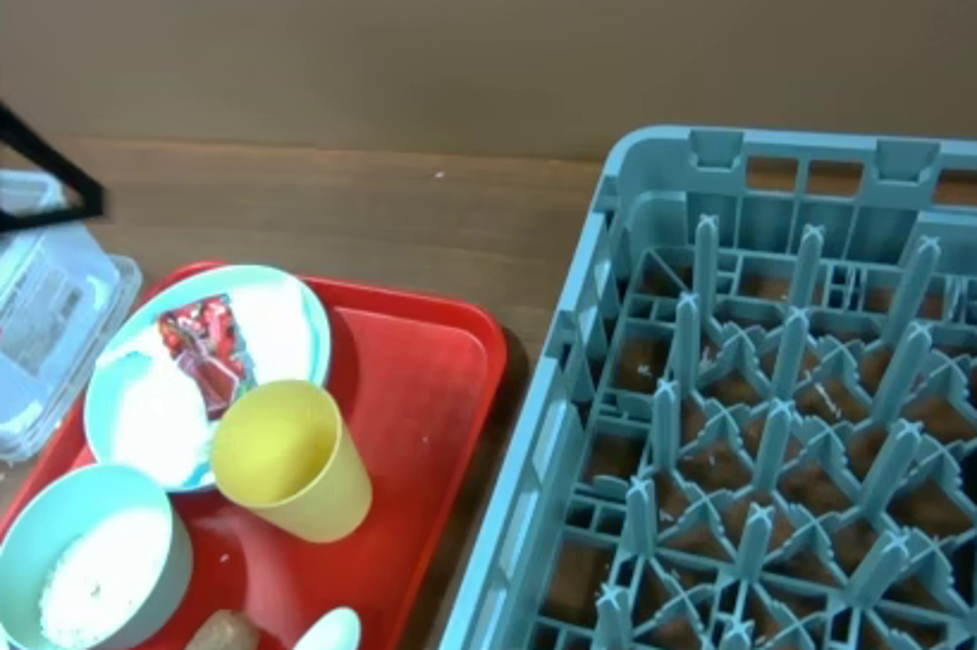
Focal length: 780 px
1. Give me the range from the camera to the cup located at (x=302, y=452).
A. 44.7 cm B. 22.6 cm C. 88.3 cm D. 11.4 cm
A.
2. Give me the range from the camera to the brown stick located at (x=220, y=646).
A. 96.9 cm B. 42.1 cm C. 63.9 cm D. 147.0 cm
B.
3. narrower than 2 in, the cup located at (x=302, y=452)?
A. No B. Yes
A.
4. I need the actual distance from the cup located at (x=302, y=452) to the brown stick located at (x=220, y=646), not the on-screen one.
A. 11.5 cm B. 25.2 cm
A.
